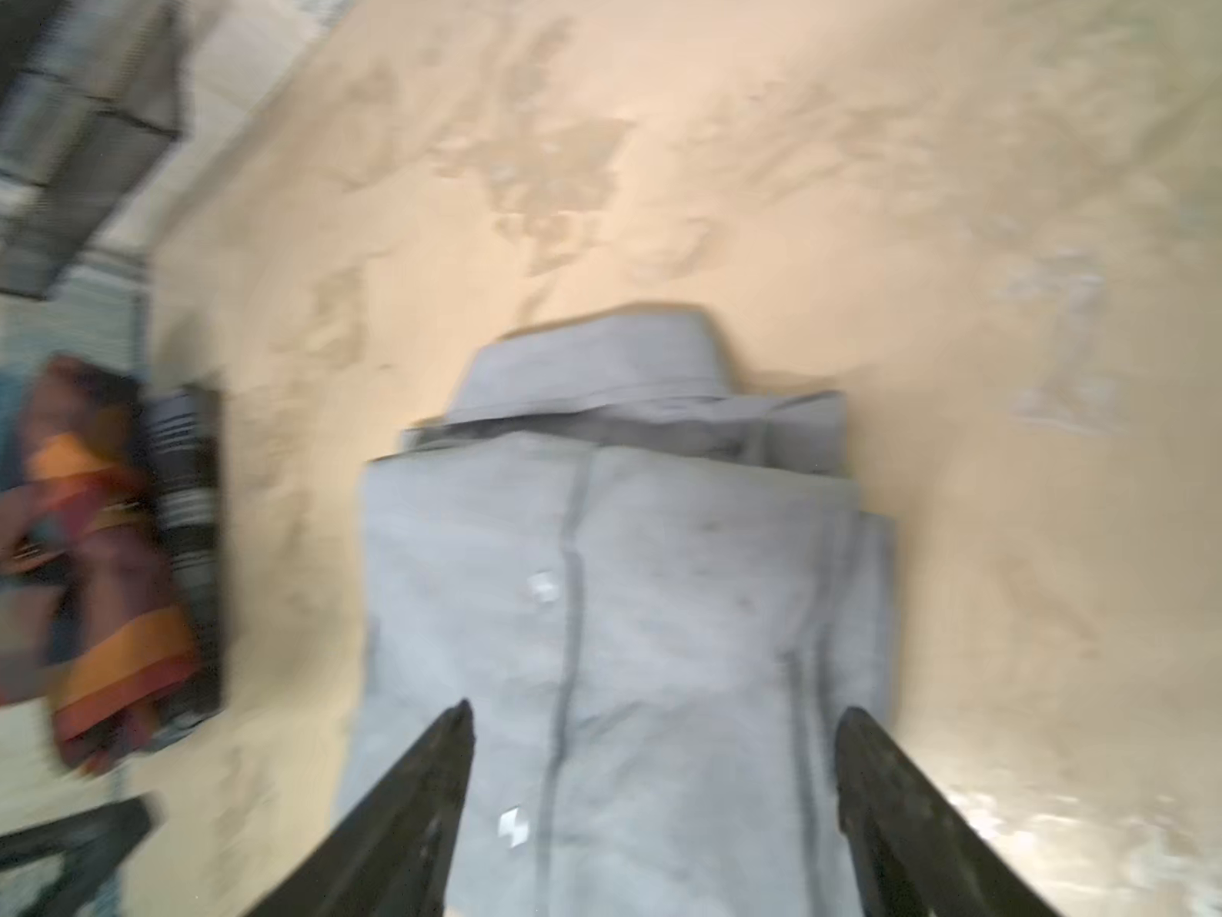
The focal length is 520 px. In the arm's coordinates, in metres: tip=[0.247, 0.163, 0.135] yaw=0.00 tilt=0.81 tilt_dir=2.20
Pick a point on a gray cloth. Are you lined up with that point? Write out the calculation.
Gray cloth: pixel (629, 565)
Spot straight below the gripper: (789, 655)
Offset right in the picture ≈ -0.055 m
Offset up in the picture ≈ 0.026 m
Picture right, in the arm's axes = (cos(yaw), sin(yaw)) = (cos(0.00), sin(0.00)) = (1.000, 0.000)
Picture up, in the arm's axes = (-sin(yaw), cos(yaw)) = (0.000, 1.000)
Move = offset right × picture right + offset up × picture up = -0.055 × (1.000, 0.000) + 0.026 × (0.000, 1.000) = (-0.055, 0.026) m
New position = tip + move = (0.247, 0.163) + (-0.055, 0.026) = (0.192, 0.189) m
Length of the move = √((-0.055)² + 0.026²) = 0.061 m
Lined up (within 0.02 m)? 0.061 ≥ 0.02, so no
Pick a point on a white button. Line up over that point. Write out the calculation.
White button: pixel (511, 822)
Spot straight below the gripper: (789, 655)
Offset right in the picture ≈ -0.119 m
Offset up in the picture ≈ -0.072 m
Picture right, in the arm's axes = (cos(yaw), sin(yaw)) = (cos(0.00), sin(0.00)) = (1.000, 0.000)
Picture up, in the arm's axes = (-sin(yaw), cos(yaw)) = (0.000, 1.000)
Move = offset right × picture right + offset up × picture up = -0.119 × (1.000, 0.000) + (-0.072) × (0.000, 1.000) = (-0.119, -0.072) m
New position = tip + move = (0.247, 0.163) + (-0.119, -0.072) = (0.128, 0.091) m
Length of the move = √((-0.119)² + (-0.072)²) = 0.139 m
Lined up to begin with (within 0.02 m)? 0.139 ≥ 0.02, so no
